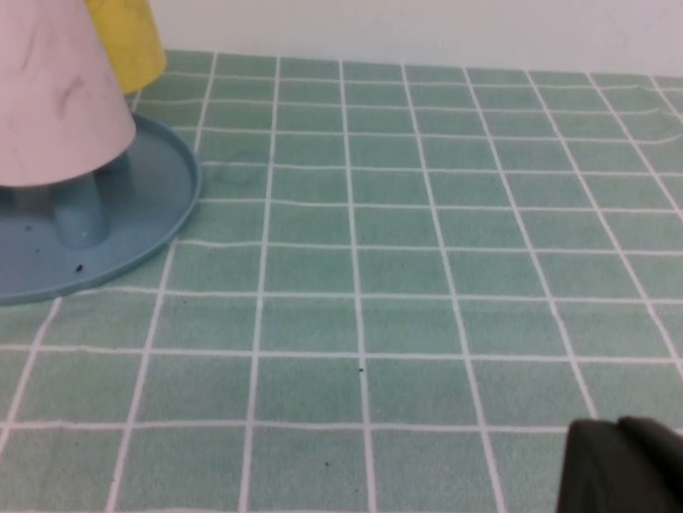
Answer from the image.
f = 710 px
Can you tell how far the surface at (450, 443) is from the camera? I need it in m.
0.286 metres
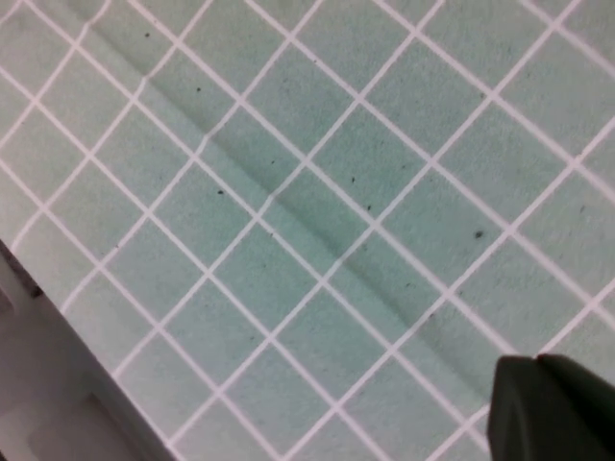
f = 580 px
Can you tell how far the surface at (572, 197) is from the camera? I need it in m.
0.256 metres
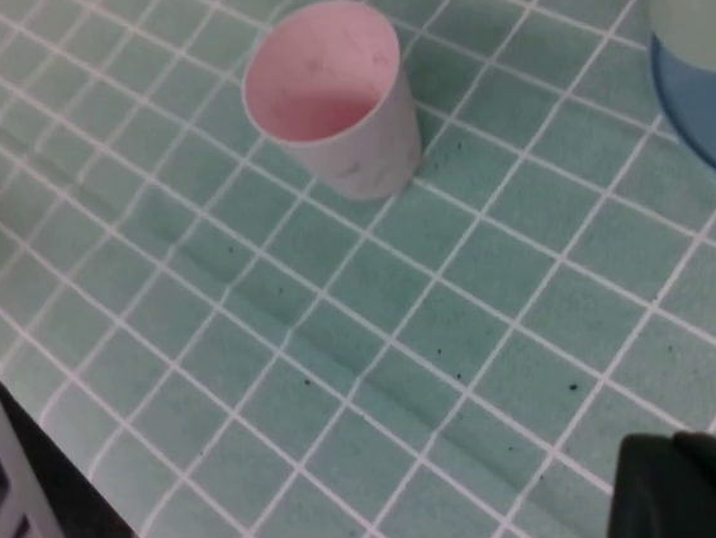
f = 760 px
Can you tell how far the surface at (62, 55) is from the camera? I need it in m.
0.520 metres
